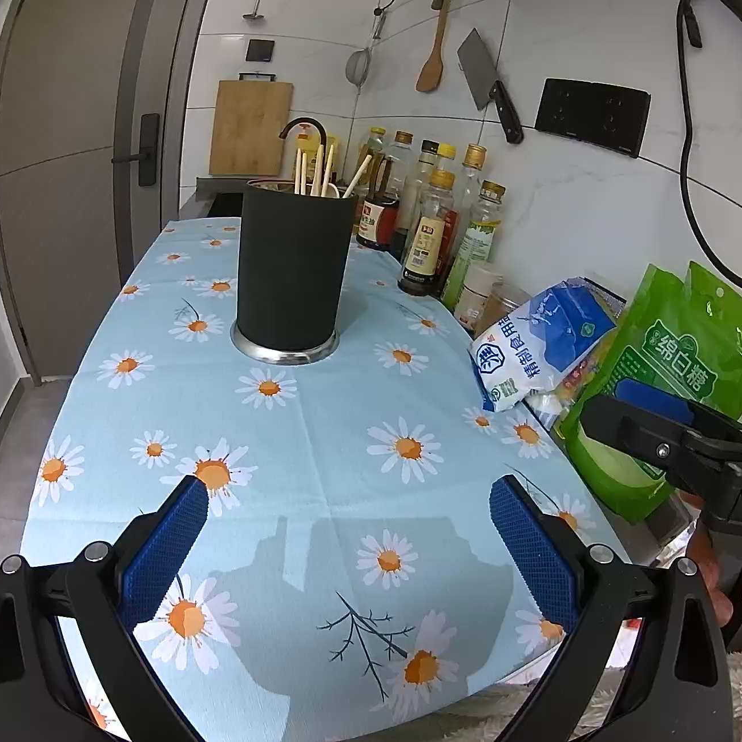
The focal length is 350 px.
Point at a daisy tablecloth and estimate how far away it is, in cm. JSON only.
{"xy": [327, 434], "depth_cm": 28.3}
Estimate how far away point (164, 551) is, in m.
0.07
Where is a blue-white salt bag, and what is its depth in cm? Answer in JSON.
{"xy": [539, 343], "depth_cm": 34.6}
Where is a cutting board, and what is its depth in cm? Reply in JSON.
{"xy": [250, 129], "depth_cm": 94.4}
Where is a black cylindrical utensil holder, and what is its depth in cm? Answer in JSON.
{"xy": [290, 274], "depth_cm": 29.6}
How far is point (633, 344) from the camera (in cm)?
25.0
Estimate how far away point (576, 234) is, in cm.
33.6
